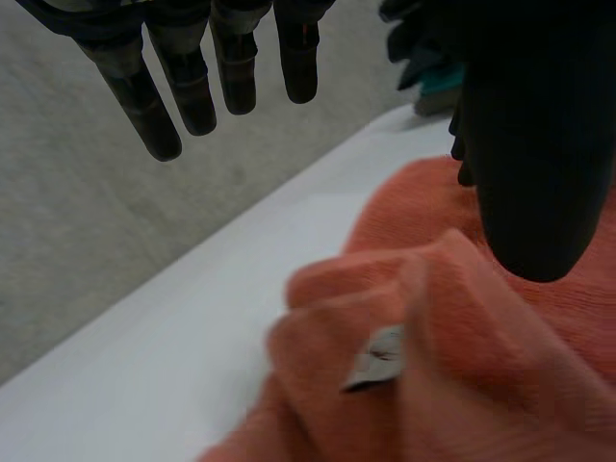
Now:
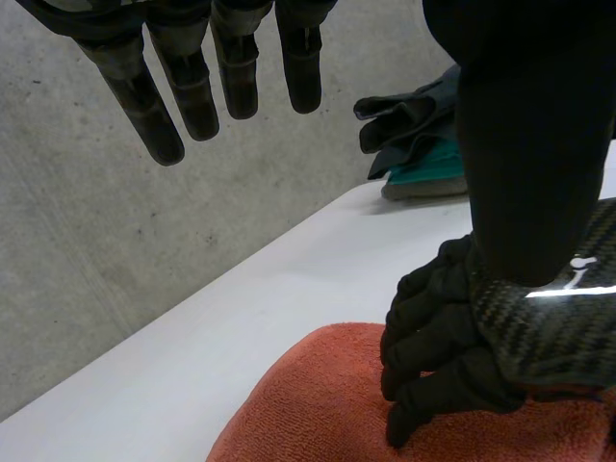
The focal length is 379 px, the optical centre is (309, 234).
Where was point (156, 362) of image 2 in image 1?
[187, 286]
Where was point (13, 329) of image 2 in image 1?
[52, 262]
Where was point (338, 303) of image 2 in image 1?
hidden
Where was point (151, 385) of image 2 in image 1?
[182, 304]
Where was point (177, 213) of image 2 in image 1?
[200, 145]
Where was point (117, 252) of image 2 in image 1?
[143, 186]
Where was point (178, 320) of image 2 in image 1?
[208, 251]
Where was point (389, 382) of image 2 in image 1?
moved
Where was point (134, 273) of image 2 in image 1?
[162, 208]
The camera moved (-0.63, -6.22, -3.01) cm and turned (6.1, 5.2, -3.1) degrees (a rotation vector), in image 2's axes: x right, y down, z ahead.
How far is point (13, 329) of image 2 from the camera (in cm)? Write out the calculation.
In image 1: (52, 262)
Lens distortion: small
With the camera's turn undone = (52, 262) rotated by (-6.1, -5.2, 3.1) degrees = (-8, 290)
Disparity in y = 290 - 329 = -39 px
Pixels from centre = 290 - 234 = 56 px
Depth = (focal length · move down - pixels from centre · move ahead) / disparity = (379 · (-6.22) - 56 · (-3.01)) / (-39) = (-2357.38 - (-168.56)) / (-39) = -2188.82 / (-39) = 56.1 cm
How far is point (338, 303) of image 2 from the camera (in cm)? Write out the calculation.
In image 1: hidden, so can't triangulate
Depth by eye ≈ 46.0 cm
